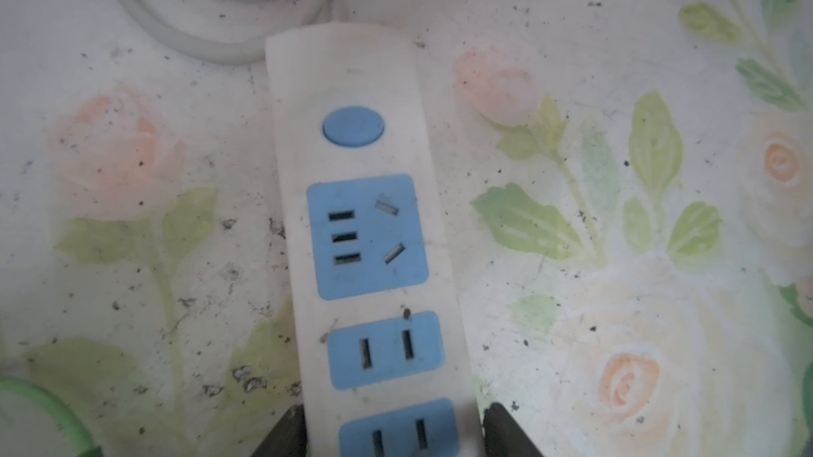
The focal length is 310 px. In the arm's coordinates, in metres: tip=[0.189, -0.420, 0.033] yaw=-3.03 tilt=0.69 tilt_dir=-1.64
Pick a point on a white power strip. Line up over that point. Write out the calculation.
White power strip: pixel (368, 252)
Spot straight below the gripper: (394, 426)
Offset right in the picture ≈ -0.010 m
Offset up in the picture ≈ 0.048 m
Picture right, in the arm's axes = (cos(yaw), sin(yaw)) = (cos(-3.03), sin(-3.03)) = (-0.994, -0.111)
Picture up, in the arm's axes = (-sin(yaw), cos(yaw)) = (0.111, -0.994)
Move = offset right × picture right + offset up × picture up = -0.010 × (-0.994, -0.111) + 0.048 × (0.111, -0.994) = (0.015, -0.047) m
New position = tip + move = (0.189, -0.420) + (0.015, -0.047) = (0.204, -0.467) m
Distance to move = √(0.015² + (-0.047)²) = 0.049 m
Lined up to begin with (within 0.02 m)? 0.049 ≥ 0.02, so no
